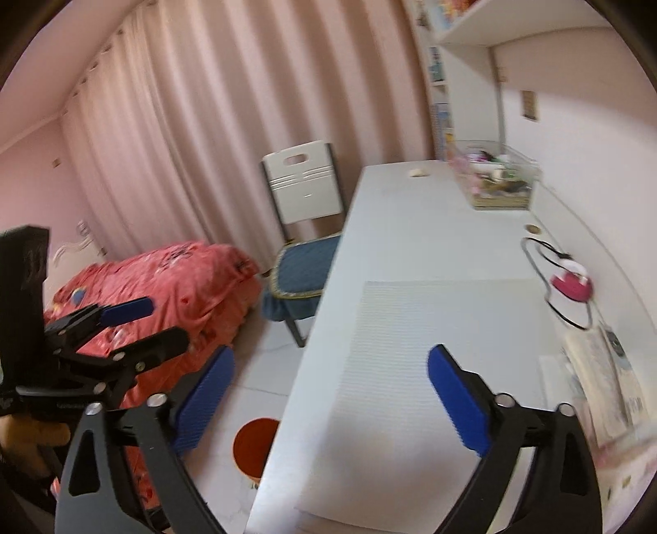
* **camera depth of the bin located at <254, 445> (millimeters):** 722
* **depth reading for the pink-covered bed located at <164, 279> (millimeters):** 1110
* **camera-to-spot at pixel <354, 161> distance (millimeters):** 1256
* **the spot at pixel <277, 63> range from camera (millimeters):** 946
* **camera-to-spot at pixel <325, 350> distance (millimeters):** 402
